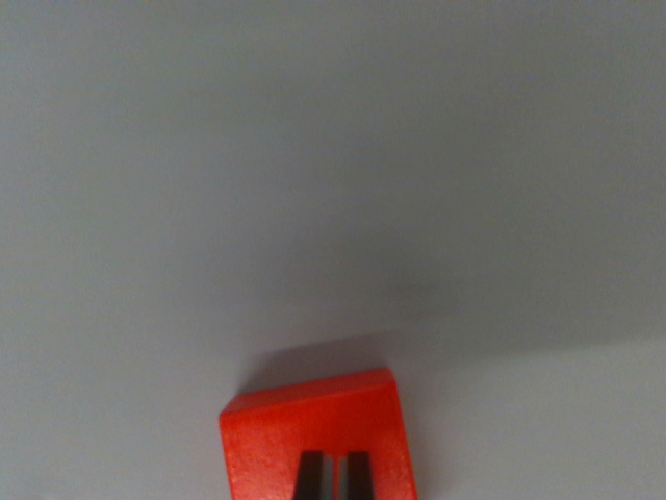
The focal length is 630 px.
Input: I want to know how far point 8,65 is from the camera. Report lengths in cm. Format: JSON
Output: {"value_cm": 17.2}
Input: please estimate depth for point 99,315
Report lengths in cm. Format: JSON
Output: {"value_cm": 17.3}
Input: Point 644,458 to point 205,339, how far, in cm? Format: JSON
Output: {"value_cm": 12.3}
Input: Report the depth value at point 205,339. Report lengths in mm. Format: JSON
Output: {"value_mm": 173}
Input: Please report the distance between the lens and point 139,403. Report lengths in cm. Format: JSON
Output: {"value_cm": 17.4}
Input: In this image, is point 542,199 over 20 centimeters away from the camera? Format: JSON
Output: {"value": false}
